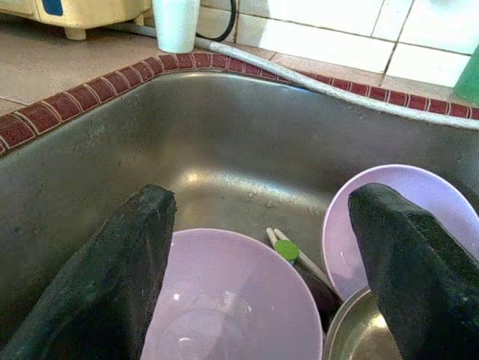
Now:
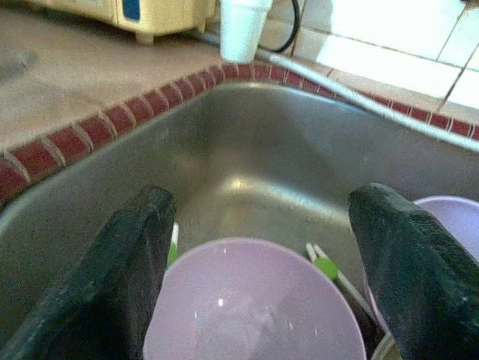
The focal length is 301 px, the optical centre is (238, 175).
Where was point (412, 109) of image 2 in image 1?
[351, 84]
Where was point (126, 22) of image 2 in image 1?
[49, 17]
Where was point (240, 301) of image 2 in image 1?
[197, 291]
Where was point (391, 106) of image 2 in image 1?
[332, 83]
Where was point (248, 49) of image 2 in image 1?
[186, 39]
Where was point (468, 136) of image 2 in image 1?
[405, 105]
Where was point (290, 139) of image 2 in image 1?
[239, 126]
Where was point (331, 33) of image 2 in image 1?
[270, 18]
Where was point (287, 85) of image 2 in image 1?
[229, 72]
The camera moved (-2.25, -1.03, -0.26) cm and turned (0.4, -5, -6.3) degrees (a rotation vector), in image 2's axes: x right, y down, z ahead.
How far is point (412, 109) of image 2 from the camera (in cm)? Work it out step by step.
Same point in image 1: (351, 84)
Lens distortion: small
With the camera's turn undone = (351, 84) rotated by (-0.4, 5, 6.3) degrees = (391, 98)
Parallax in x = 391 - 412 = -21 px
Pixels from centre = 391 - 238 = 153 px
Depth = (focal length * move right - pixels from centre * move ahead) / parallax = (301 * (-2.25) - 153 * (-0.26)) / (-21) = (-677.25 - (-39.78)) / (-21) = -637.47 / (-21) = 30.4 cm
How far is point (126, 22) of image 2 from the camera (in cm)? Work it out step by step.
Same point in image 1: (49, 17)
Lens distortion: small
With the camera's turn undone = (49, 17) rotated by (-0.4, 5, 6.3) degrees = (101, 9)
Parallax in x = 101 - 126 = -25 px
Pixels from centre = 101 - 238 = -137 px
Depth = (focal length * move right - pixels from centre * move ahead) / parallax = (301 * (-2.25) - (-137) * (-0.26)) / (-25) = (-677.25 - 35.62) / (-25) = -712.87 / (-25) = 28.5 cm
